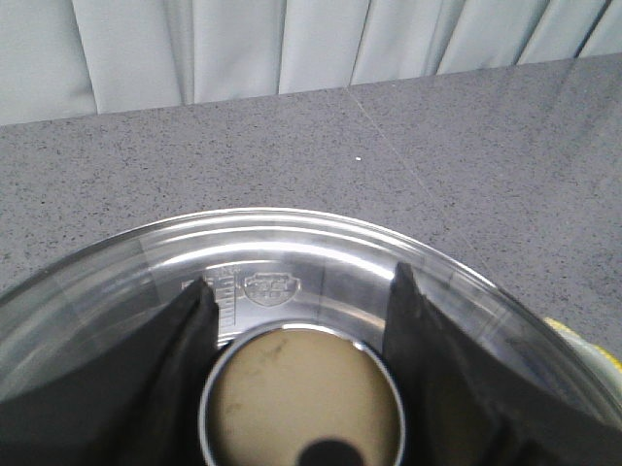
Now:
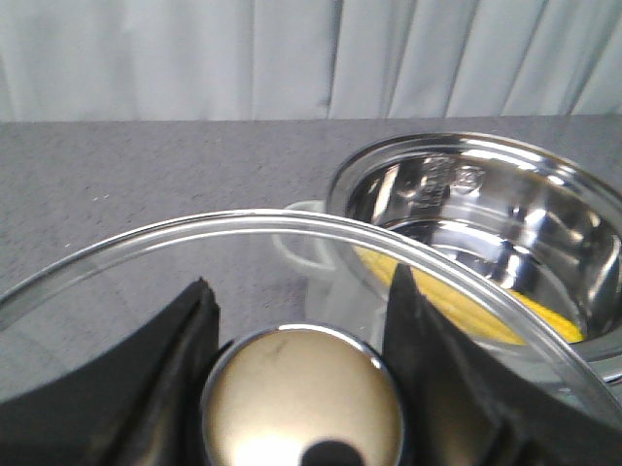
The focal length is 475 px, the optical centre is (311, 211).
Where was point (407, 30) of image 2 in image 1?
out of view
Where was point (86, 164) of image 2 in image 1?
out of view
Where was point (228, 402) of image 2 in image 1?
moved
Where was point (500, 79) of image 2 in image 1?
[344, 37]
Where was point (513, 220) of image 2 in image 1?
hidden
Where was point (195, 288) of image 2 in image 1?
on the gripper
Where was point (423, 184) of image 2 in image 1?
hidden
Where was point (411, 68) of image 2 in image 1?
[214, 29]
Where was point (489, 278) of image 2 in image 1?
hidden
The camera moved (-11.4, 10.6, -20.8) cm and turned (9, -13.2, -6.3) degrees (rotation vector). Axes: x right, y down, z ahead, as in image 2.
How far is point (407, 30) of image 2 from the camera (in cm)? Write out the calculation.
Match in image 1: out of view, so can't triangulate
Depth ≈ 65.6 cm
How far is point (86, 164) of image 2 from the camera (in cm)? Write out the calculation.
Match in image 1: out of view, so can't triangulate
Depth ≈ 59.2 cm
